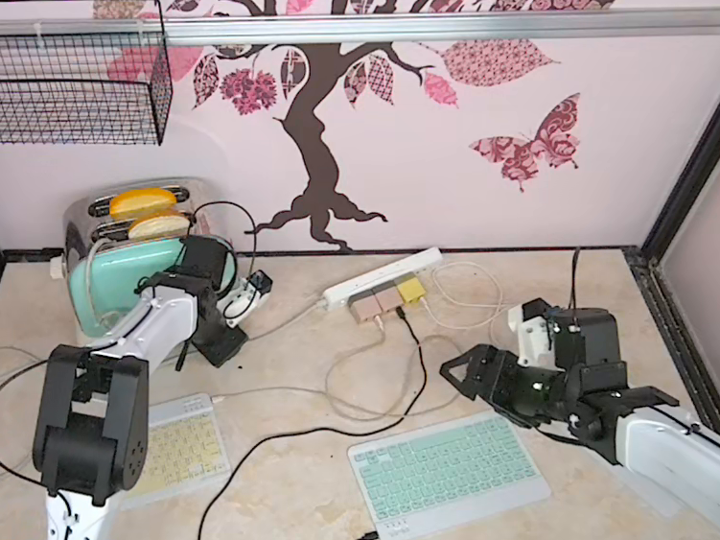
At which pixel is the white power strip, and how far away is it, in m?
(336, 298), 1.130 m
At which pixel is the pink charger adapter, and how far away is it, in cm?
(368, 309), 113.1 cm
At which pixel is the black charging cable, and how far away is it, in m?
(409, 328), 1.130 m
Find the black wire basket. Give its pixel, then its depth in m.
(74, 71), 0.957 m
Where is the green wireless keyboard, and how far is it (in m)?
(415, 482), 0.954 m
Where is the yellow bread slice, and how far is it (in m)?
(137, 202), 1.032 m
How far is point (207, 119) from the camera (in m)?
1.08
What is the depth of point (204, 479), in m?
0.96
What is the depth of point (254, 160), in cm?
113.3
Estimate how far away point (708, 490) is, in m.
0.54
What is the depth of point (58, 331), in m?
1.13
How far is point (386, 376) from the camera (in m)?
1.07
